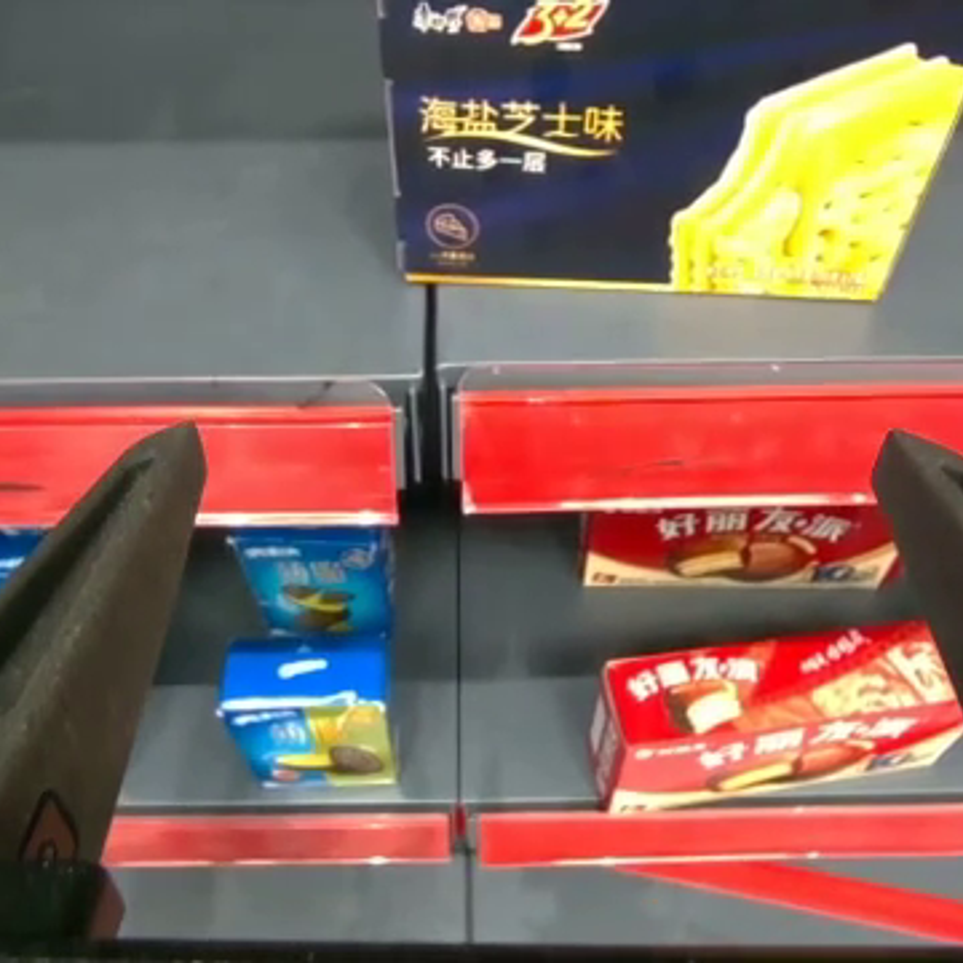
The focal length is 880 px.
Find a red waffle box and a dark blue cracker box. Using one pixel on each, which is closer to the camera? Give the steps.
Red waffle box: at (782, 712), depth ≈ 52.0 cm
Dark blue cracker box: at (316, 571), depth ≈ 59.9 cm
Compare the depths: 52.0 < 59.9
Closer: red waffle box
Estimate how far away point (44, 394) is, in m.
0.277
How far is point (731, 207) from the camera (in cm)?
26.4
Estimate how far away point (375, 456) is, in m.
0.273
